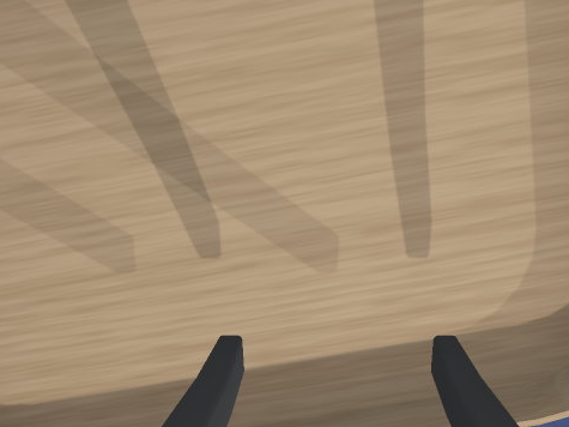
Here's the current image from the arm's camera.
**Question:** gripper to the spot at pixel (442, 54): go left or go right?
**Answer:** My answer: right.

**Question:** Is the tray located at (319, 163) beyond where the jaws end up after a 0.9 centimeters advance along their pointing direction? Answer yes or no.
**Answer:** Yes.

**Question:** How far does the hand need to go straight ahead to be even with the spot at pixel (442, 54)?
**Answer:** 0.020 meters or so.

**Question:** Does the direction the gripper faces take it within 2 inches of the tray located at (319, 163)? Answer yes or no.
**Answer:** No.

